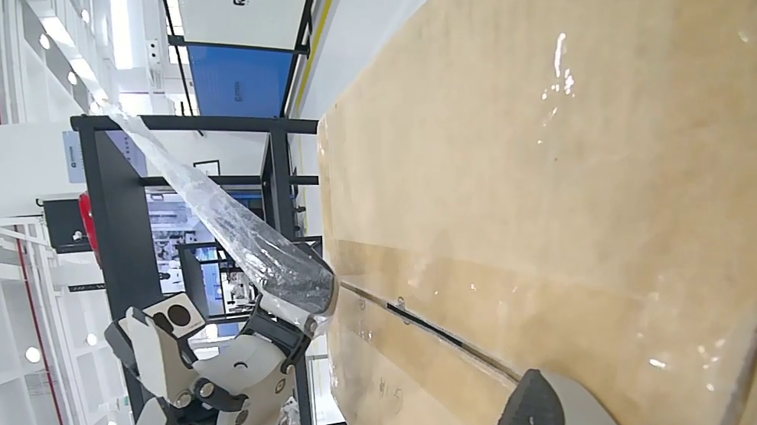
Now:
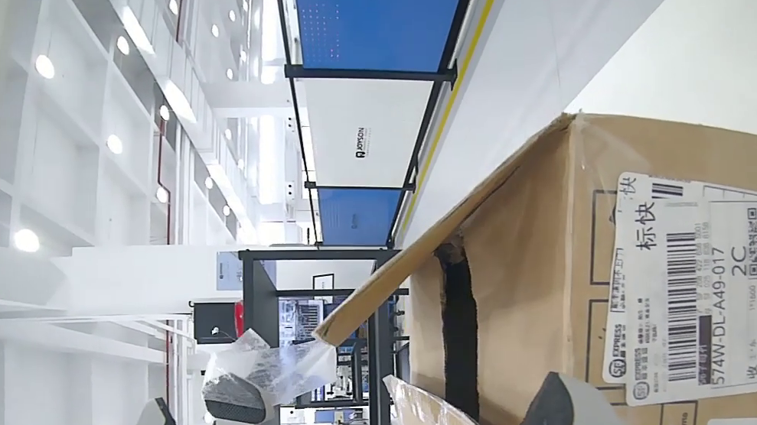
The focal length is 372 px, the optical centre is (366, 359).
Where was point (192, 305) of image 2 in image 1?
[41, 204]
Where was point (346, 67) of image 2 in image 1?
out of view
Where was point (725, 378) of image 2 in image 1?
out of view
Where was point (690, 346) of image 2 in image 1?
out of view
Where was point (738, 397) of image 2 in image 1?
out of view
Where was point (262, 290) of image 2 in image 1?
[117, 179]
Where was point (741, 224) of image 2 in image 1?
out of view
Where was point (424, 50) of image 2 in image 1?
out of view
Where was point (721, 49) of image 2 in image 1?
out of view
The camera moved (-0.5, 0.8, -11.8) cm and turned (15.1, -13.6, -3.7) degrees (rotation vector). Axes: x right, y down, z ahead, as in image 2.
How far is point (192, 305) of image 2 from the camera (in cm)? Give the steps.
Same point in image 1: (41, 204)
Lens distortion: too large to triangulate
Depth by eye ~ 420.1 cm
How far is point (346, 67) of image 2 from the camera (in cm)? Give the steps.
Same point in image 1: out of view, so can't triangulate
Depth by eye ~ 235.4 cm
